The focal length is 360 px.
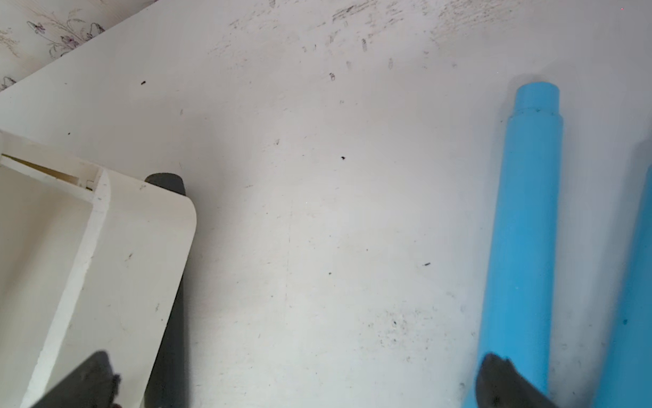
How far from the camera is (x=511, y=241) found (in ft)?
0.758

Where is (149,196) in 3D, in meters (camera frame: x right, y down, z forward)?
(-0.116, -0.005, 0.225)

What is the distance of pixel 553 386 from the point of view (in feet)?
0.768

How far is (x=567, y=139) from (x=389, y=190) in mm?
120

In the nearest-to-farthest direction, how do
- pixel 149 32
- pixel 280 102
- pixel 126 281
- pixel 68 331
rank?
pixel 68 331 → pixel 126 281 → pixel 280 102 → pixel 149 32

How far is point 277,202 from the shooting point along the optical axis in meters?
0.322

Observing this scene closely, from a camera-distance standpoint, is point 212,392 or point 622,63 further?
point 212,392

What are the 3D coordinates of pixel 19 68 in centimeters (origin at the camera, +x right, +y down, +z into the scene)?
(-56.7, -23.2, 58.6)

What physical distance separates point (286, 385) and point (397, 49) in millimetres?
273

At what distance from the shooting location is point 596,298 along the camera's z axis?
0.234 meters

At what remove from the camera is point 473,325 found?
0.252m

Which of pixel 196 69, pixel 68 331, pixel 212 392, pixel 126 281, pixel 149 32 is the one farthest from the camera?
pixel 149 32

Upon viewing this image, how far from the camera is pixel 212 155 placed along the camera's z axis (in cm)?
36.1

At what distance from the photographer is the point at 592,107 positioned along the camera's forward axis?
253 mm

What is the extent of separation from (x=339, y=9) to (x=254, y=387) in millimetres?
327

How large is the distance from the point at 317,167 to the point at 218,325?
0.156 metres

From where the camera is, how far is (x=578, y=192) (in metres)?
0.246

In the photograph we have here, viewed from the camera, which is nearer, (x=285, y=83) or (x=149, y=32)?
(x=285, y=83)

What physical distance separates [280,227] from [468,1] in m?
0.237

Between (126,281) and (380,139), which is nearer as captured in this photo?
(126,281)

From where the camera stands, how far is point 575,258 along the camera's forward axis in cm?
24.1

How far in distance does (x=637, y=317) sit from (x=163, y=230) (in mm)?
270

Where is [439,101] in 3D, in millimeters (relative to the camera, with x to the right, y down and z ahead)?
(89, -77, 289)
